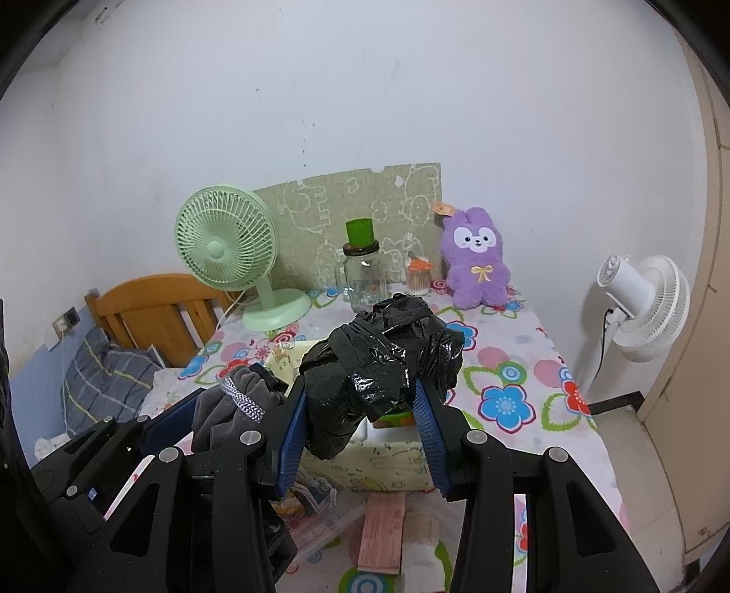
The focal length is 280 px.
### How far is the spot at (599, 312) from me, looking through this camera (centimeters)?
Looks like 64.7 cm.

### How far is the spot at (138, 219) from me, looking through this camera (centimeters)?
Looks like 66.4 cm.

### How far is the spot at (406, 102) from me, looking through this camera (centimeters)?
Looks like 47.2 cm.

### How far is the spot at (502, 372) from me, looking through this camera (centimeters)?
Looks like 37.5 cm.

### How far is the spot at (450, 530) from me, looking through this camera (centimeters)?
Looks like 20.4 cm.

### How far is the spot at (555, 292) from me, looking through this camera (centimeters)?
Looks like 64.5 cm.

